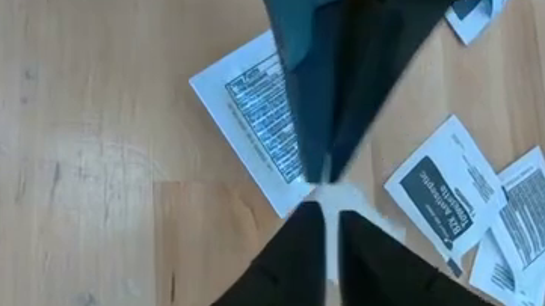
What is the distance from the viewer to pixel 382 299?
0.238 ft

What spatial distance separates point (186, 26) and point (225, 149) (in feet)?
0.140

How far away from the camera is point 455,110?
0.218 metres

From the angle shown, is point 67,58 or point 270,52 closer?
point 67,58

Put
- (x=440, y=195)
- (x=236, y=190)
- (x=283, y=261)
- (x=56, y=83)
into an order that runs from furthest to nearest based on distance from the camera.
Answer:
1. (x=440, y=195)
2. (x=236, y=190)
3. (x=56, y=83)
4. (x=283, y=261)

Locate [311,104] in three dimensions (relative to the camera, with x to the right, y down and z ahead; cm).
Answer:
(1.0, -1.2, 12.1)

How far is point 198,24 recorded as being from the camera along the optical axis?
16.3 cm

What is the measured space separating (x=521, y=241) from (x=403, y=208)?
72 millimetres

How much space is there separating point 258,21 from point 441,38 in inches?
3.67

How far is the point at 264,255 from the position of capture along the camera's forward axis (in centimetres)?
8.2

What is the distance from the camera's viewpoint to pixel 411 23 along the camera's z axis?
10.9 cm

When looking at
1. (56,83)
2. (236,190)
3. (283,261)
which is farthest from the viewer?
(236,190)

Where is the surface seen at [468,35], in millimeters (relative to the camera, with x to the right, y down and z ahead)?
(92, -55, 226)

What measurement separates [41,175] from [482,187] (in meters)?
0.177

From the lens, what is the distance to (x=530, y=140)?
0.796 ft

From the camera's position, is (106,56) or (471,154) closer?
(106,56)

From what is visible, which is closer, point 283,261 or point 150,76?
point 283,261

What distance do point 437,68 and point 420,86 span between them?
1.5cm

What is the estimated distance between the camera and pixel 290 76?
117mm

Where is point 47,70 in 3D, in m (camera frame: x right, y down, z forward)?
(-0.063, -0.024, 0.139)

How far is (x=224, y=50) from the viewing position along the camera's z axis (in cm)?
16.6

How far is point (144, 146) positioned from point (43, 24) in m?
0.045

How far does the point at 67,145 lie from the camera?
0.140 m
